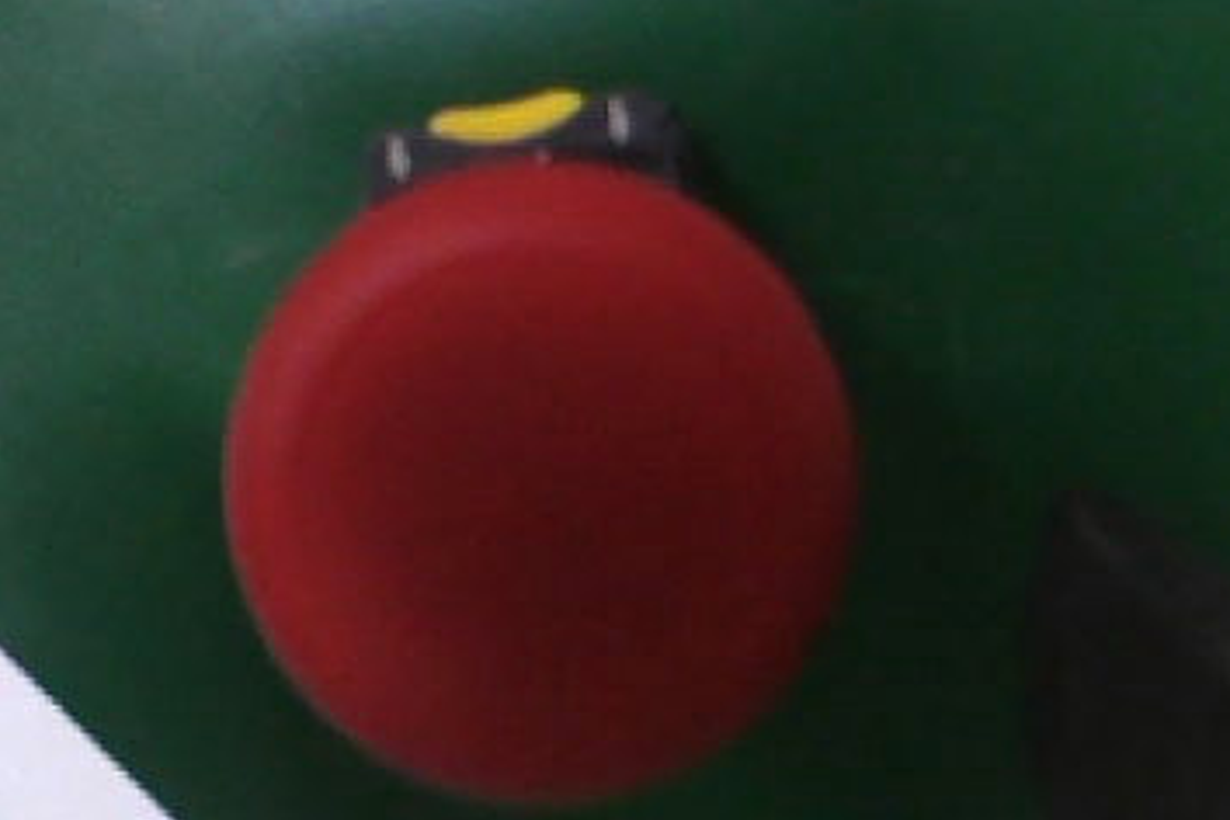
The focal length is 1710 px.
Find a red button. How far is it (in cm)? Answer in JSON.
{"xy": [543, 477], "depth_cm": 11.1}
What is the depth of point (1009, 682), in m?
0.178
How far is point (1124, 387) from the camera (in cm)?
17.4
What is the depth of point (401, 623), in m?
0.112
